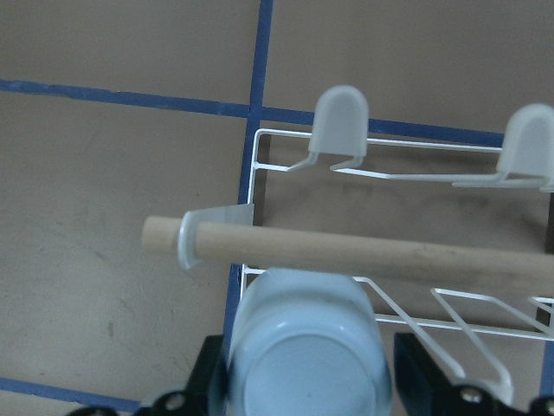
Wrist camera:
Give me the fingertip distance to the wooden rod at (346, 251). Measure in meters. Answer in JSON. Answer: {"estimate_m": 0.055}
